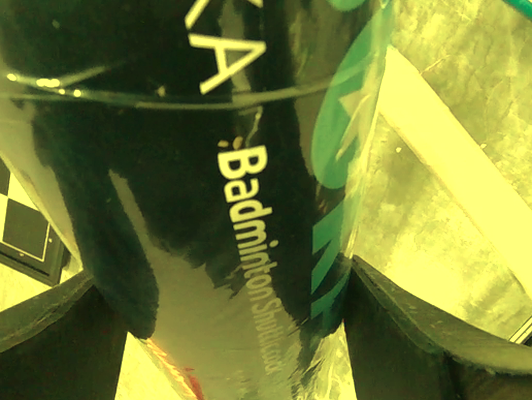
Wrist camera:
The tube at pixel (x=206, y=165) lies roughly 3.3 inches from the fingertips.
